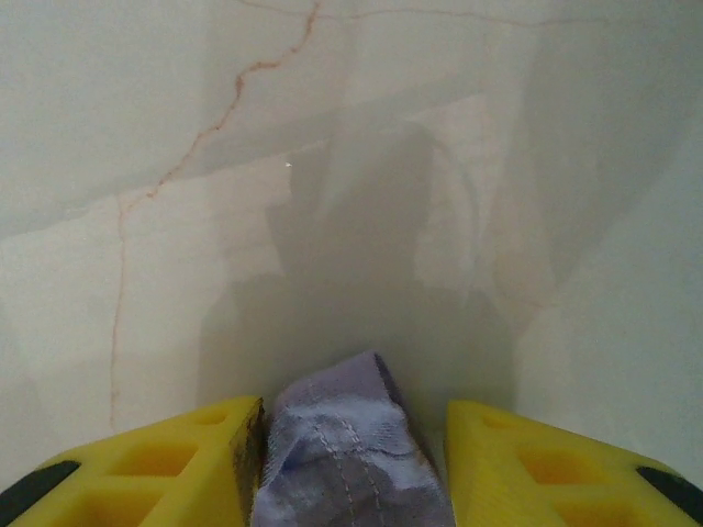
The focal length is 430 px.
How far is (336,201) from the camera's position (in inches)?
3.46

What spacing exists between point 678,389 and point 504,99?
0.074 metres

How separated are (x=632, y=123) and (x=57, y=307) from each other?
125 millimetres

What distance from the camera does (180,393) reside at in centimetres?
9.6

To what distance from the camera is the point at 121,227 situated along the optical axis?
0.293ft

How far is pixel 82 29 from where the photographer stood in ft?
0.270

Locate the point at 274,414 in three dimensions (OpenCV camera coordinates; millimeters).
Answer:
(-15, 31, 87)

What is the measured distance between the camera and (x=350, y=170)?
0.285 ft

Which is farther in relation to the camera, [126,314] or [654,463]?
[126,314]

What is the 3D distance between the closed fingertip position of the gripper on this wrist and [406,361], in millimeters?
17

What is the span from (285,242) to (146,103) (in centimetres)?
3.9

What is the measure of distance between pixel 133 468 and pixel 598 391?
9.3cm

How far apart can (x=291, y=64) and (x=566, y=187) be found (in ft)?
0.196

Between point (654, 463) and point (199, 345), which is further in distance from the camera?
point (199, 345)

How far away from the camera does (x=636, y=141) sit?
85mm

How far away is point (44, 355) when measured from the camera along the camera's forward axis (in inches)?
3.71

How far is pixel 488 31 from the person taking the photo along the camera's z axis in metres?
0.082

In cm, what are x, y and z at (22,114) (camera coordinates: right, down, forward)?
(-6.5, -3.0, 8.5)

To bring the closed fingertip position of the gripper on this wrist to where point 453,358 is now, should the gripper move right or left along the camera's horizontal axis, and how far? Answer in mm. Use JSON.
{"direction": "right", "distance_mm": 21}

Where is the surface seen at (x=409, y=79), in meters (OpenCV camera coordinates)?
(0.012, -0.036, 0.084)

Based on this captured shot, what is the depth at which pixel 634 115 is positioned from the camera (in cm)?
8.4

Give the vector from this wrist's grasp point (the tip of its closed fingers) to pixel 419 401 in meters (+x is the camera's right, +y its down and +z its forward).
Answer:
(0.014, -0.003, 0.002)

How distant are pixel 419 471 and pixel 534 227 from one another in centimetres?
5.4
